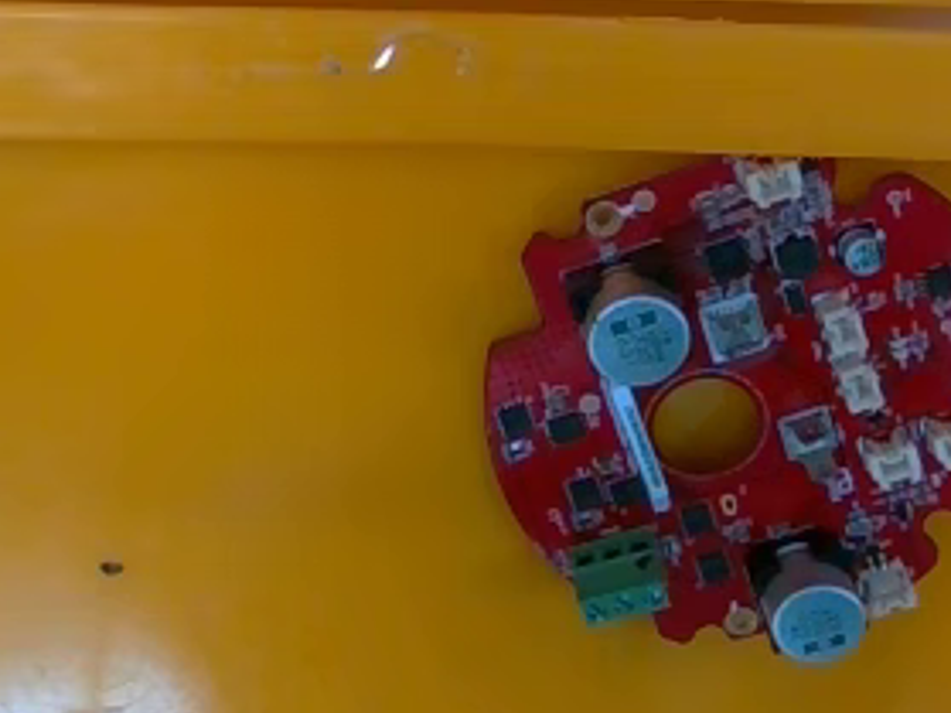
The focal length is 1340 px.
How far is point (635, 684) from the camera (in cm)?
25.8
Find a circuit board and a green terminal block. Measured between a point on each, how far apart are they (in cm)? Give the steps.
Circuit board: pixel (870, 370), depth ≈ 22.1 cm
Green terminal block: pixel (615, 574), depth ≈ 23.4 cm
Gap in the image plane ≈ 5.4 cm
Depth gap = 23.4 - 22.1 = 1.3 cm
Total distance = √(gap in the image plane² + depth gap²) = √(5.4² + 1.3²) = 5.6 cm
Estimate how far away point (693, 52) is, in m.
0.151
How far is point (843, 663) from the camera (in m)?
0.260
